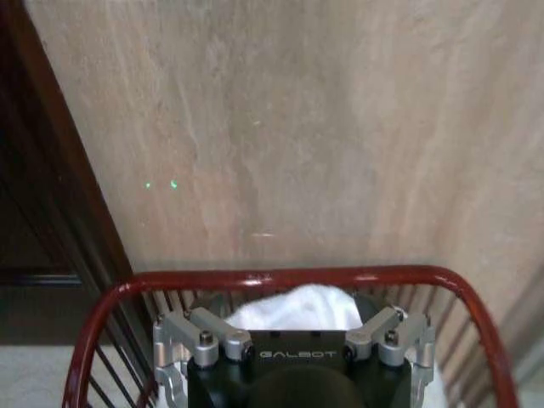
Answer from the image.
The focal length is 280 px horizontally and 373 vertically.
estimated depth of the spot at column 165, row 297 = 35.0cm
